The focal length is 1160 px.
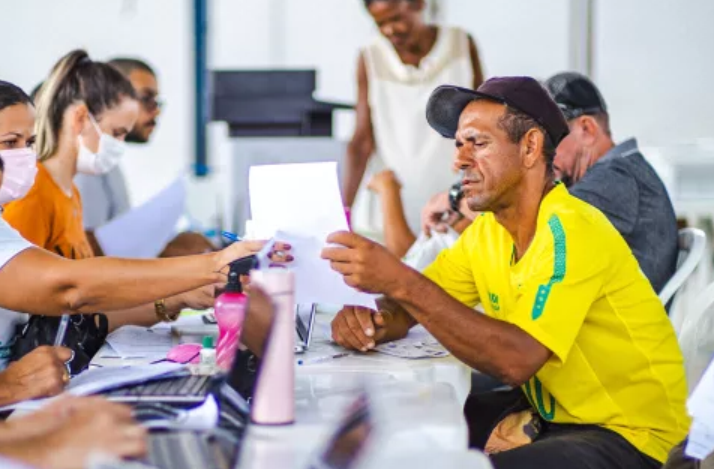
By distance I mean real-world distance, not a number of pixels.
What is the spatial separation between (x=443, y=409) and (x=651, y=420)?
0.80m

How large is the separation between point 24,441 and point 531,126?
1.56m

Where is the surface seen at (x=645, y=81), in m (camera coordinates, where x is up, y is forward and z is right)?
(1.04, 8.18, 1.96)

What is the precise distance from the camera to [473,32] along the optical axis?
805 cm

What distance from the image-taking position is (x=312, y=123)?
15.1 feet

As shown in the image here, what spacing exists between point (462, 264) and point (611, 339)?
49 cm

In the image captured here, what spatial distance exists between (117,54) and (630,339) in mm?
6131

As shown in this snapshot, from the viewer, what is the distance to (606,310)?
100 inches

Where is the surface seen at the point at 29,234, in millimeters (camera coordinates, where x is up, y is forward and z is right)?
(1, 2906, -832)

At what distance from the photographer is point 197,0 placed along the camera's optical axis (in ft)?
21.1

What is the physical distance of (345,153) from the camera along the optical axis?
474 centimetres

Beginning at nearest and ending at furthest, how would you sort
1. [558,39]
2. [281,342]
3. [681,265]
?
[281,342] → [681,265] → [558,39]

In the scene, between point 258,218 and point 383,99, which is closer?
point 258,218

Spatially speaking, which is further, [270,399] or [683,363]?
[683,363]

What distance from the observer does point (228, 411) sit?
5.98ft

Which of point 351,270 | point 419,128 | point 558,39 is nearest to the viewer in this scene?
point 351,270

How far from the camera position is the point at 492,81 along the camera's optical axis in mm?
2742

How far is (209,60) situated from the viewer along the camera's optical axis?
313 inches

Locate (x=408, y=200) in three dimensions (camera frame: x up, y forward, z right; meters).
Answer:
(0.14, 4.95, 0.22)

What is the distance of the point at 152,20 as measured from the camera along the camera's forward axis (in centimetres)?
807

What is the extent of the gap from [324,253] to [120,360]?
0.52 metres

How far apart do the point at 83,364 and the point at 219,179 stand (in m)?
4.10

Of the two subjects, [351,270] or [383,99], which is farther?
[383,99]
